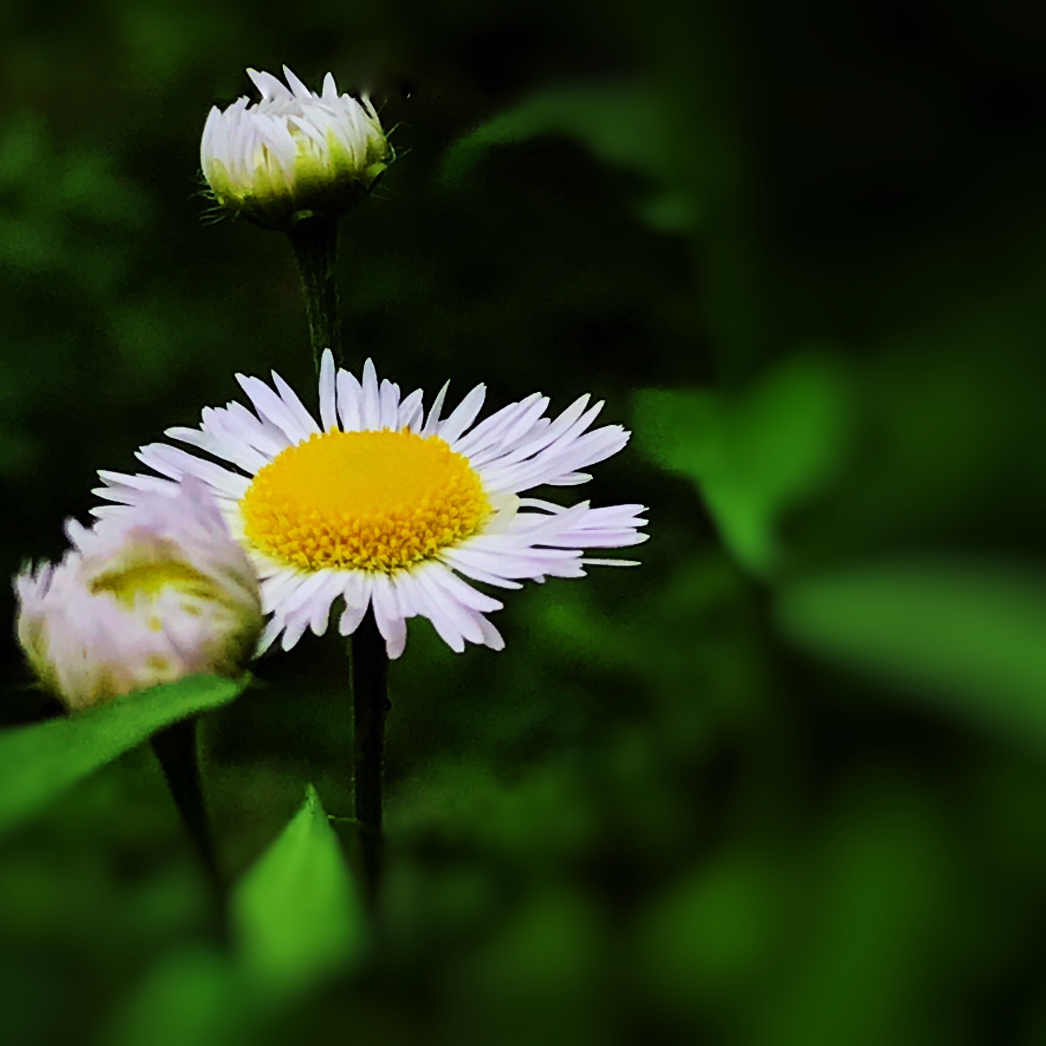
<question>Sanity check: how long is the fleabane flower near (x=391, y=502) really?</question>
<answer>Physically, the fleabane flower near (x=391, y=502) is about 0.021 m in length.</answer>
<question>From this vantage point, how far off is the unopened white bud near (x=140, y=601)?</question>
<answer>The estimated depth of the unopened white bud near (x=140, y=601) from the camera is 0.056 m.</answer>
